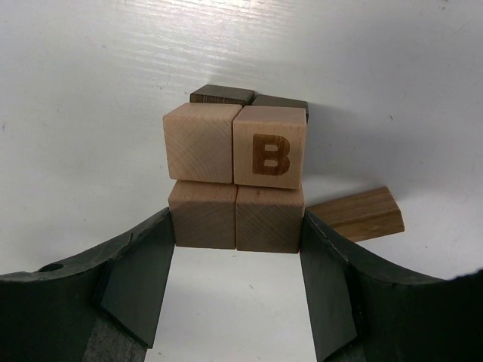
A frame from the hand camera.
Exercise: find the lateral displacement from the fingertips to the tan plank located at (366, 215). I need it in inches. A rough figure will do. Number only. Use signs: + is right.

+3

How far must you still advance to be level with the small dark brown block located at (210, 93) (inches)? A rough figure will do. Number only.

2

which way to nudge the arm for the small dark brown block located at (210, 93), left or right

left

